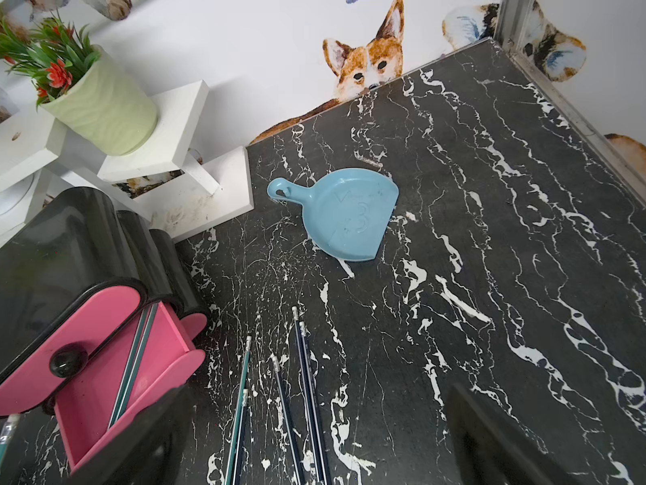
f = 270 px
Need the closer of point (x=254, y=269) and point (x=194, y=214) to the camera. point (x=254, y=269)
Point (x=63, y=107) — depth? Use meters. 0.323 m
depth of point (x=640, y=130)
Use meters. 0.354 m
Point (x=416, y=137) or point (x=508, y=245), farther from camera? point (x=416, y=137)
